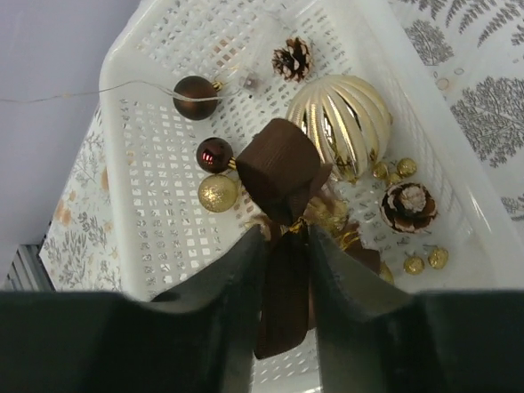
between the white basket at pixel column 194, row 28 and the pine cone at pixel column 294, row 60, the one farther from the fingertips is the white basket.
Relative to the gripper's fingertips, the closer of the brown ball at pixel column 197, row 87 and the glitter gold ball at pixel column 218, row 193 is the glitter gold ball.
